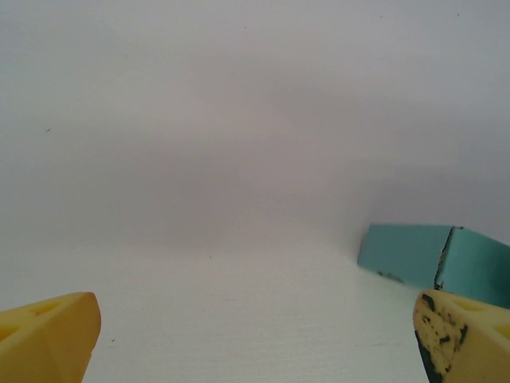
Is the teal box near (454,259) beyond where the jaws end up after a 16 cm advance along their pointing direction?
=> No
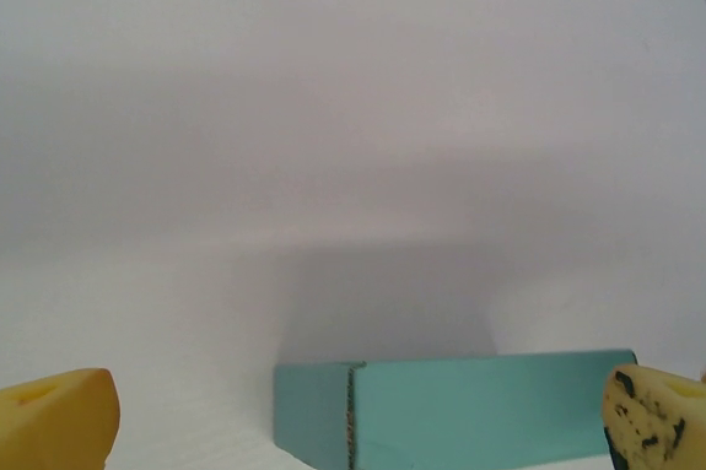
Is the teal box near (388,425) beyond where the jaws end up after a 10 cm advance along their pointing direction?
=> No
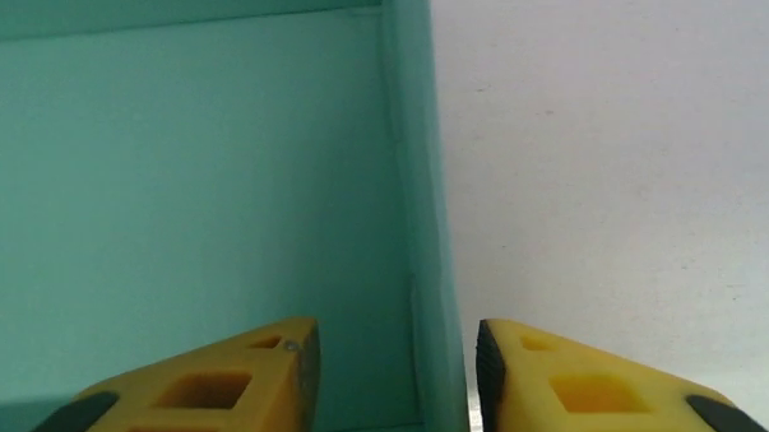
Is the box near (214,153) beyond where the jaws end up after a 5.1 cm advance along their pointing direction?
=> No
